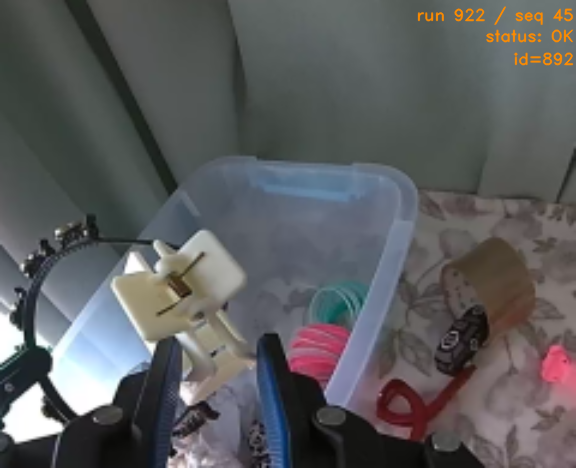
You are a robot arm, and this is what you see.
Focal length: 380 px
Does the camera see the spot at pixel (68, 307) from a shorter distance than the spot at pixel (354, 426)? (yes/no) no
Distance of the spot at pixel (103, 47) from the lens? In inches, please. 13.1 inches
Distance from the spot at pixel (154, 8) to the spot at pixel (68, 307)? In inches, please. 11.6 inches
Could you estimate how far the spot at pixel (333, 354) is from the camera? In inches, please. 11.9 inches
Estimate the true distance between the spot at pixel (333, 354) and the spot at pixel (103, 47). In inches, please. 14.7 inches
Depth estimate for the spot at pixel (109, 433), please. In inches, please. 2.6 inches
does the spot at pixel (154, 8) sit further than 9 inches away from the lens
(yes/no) yes
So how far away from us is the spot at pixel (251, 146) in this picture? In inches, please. 18.6 inches
